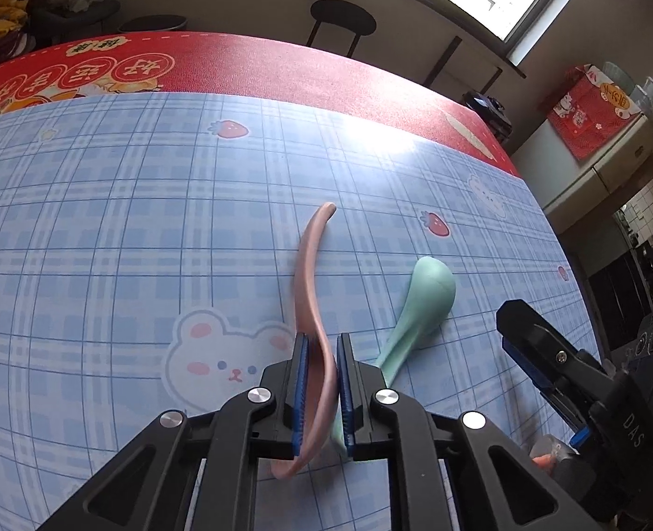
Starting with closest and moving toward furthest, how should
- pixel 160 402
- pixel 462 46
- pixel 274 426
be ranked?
pixel 274 426
pixel 160 402
pixel 462 46

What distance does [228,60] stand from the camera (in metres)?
0.250

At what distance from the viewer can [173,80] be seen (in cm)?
20.3

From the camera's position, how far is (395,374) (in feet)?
0.466

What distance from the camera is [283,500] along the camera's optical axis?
9.5 cm

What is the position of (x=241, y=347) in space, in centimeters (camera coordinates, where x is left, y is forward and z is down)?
(3.9, 12.5, 3.8)

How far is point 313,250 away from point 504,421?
0.184m

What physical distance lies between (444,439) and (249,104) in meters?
0.262

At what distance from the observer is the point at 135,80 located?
187 mm

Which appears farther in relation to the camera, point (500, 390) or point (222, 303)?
point (500, 390)

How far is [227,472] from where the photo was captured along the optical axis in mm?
46

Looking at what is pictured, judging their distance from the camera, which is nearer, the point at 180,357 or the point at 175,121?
the point at 180,357

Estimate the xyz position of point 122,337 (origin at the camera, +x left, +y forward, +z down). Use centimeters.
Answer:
(9.2, 10.4, 3.2)

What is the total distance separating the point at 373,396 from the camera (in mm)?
77

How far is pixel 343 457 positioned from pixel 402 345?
67 millimetres

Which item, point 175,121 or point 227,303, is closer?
point 227,303

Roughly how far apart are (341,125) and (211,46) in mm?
210

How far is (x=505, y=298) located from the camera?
0.220 meters

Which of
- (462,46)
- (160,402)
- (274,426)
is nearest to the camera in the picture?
(274,426)

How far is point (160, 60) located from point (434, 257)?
34.2 centimetres

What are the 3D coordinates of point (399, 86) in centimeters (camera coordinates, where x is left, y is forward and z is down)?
(-11.6, 38.0, -28.3)

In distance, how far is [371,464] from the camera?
4.62 inches

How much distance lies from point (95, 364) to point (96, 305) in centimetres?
2.9
